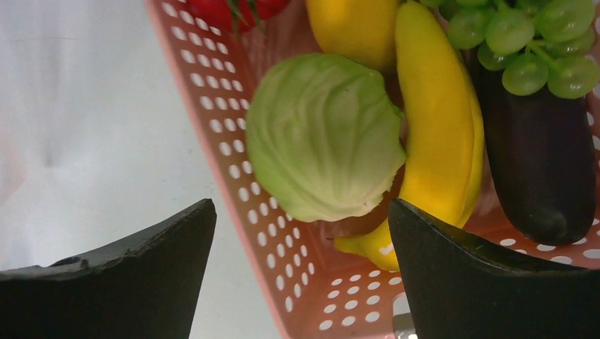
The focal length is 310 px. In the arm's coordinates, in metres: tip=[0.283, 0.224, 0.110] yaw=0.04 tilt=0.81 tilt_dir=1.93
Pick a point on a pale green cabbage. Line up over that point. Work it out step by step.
Pale green cabbage: at (327, 155)
Where the gripper would land: (308, 200)
Offset right in the picture ≈ 0.012 m
Offset up in the picture ≈ 0.025 m
Picture right, in the arm's axes = (cos(yaw), sin(yaw)) = (cos(0.04), sin(0.04)) = (0.999, 0.040)
Picture up, in the arm's axes = (-sin(yaw), cos(yaw)) = (-0.040, 0.999)
Move = offset right · picture right + offset up · picture up = 0.012 · (0.999, 0.040) + 0.025 · (-0.040, 0.999) = (0.011, 0.025) m
Goal = tip + move = (0.283, 0.224) + (0.011, 0.025) = (0.294, 0.249) m
Distance to move = √(0.011² + 0.025²) = 0.027 m
Lined up to begin with (within 0.02 m)? 0.027 ≥ 0.02, so no
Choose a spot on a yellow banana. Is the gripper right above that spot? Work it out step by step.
Yellow banana: at (440, 187)
Where the gripper would land: (308, 200)
Offset right in the picture ≈ 0.065 m
Offset up in the picture ≈ 0.007 m
Picture right, in the arm's axes = (cos(yaw), sin(yaw)) = (cos(0.04), sin(0.04)) = (0.999, 0.040)
Picture up, in the arm's axes = (-sin(yaw), cos(yaw)) = (-0.040, 0.999)
Move = offset right · picture right + offset up · picture up = 0.065 · (0.999, 0.040) + 0.007 · (-0.040, 0.999) = (0.065, 0.010) m
Goal = tip + move = (0.283, 0.224) + (0.065, 0.010) = (0.348, 0.234) m
Distance to move = √(0.065² + 0.010²) = 0.066 m
Lined up (within 0.02 m)? 0.066 ≥ 0.02, so no
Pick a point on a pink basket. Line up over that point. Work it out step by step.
Pink basket: at (330, 293)
Where the gripper would land: (308, 200)
Offset right in the picture ≈ 0.002 m
Offset up in the picture ≈ -0.077 m
Picture right, in the arm's axes = (cos(yaw), sin(yaw)) = (cos(0.04), sin(0.04)) = (0.999, 0.040)
Picture up, in the arm's axes = (-sin(yaw), cos(yaw)) = (-0.040, 0.999)
Move = offset right · picture right + offset up · picture up = 0.002 · (0.999, 0.040) + (-0.077) · (-0.040, 0.999) = (0.005, -0.077) m
Goal = tip + move = (0.283, 0.224) + (0.005, -0.077) = (0.288, 0.147) m
Distance to move = √(0.005² + (-0.077)²) = 0.077 m
Lined up to begin with (within 0.02 m)? 0.077 ≥ 0.02, so no
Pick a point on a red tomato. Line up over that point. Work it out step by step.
Red tomato: at (213, 15)
Where the gripper would land: (308, 200)
Offset right in the picture ≈ -0.072 m
Offset up in the picture ≈ 0.110 m
Picture right, in the arm's axes = (cos(yaw), sin(yaw)) = (cos(0.04), sin(0.04)) = (0.999, 0.040)
Picture up, in the arm's axes = (-sin(yaw), cos(yaw)) = (-0.040, 0.999)
Move = offset right · picture right + offset up · picture up = -0.072 · (0.999, 0.040) + 0.110 · (-0.040, 0.999) = (-0.076, 0.107) m
Goal = tip + move = (0.283, 0.224) + (-0.076, 0.107) = (0.207, 0.331) m
Distance to move = √((-0.076)² + 0.107²) = 0.131 m
Lined up to begin with (within 0.02 m)? 0.131 ≥ 0.02, so no
